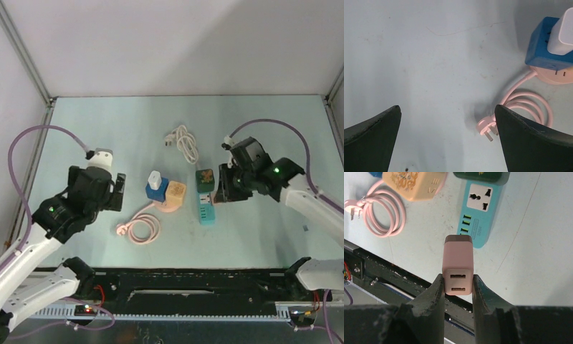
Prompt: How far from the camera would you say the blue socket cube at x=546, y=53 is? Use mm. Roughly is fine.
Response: ~221 mm.

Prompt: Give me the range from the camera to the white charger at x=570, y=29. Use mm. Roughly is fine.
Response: ~178 mm.

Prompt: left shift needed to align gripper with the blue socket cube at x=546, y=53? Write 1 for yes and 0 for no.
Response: 0

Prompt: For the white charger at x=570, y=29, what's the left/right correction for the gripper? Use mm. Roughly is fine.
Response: Right 139 mm.

